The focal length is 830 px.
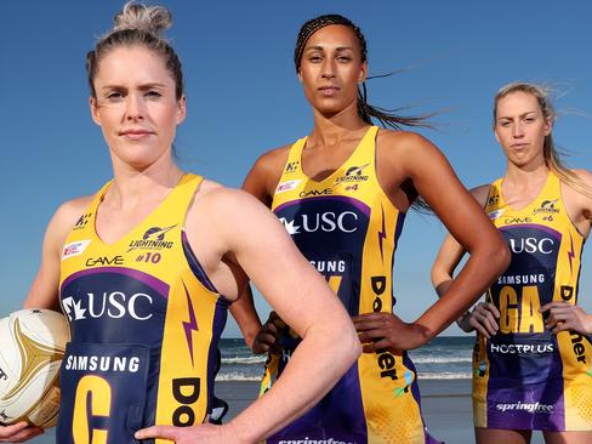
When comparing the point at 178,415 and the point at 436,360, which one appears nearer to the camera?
the point at 178,415

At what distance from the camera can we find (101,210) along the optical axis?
258 centimetres

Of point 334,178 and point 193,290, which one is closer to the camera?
point 193,290

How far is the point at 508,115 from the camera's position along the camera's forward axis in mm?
4919

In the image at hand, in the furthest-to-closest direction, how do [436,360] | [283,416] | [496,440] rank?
[436,360]
[496,440]
[283,416]

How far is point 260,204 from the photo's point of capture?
224 cm

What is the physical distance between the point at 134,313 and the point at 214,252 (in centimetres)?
27

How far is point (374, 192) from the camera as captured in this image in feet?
10.6

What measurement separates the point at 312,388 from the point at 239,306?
1733mm

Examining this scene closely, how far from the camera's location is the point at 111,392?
7.34ft

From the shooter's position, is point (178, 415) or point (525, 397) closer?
point (178, 415)

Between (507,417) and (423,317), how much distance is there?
5.74 feet

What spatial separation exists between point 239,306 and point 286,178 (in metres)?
0.63

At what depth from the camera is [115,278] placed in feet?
7.53

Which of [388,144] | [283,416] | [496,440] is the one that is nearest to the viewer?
[283,416]

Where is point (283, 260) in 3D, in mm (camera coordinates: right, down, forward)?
(-33, 98, 2133)

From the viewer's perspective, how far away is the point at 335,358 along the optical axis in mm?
2019

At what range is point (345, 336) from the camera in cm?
205

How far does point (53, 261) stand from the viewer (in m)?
2.75

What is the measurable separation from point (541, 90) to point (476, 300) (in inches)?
89.1

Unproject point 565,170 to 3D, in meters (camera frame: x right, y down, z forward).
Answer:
(1.61, -0.31, 4.98)

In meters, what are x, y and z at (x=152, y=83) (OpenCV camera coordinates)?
(-0.41, -0.40, 2.38)

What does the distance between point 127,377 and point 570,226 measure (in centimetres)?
330
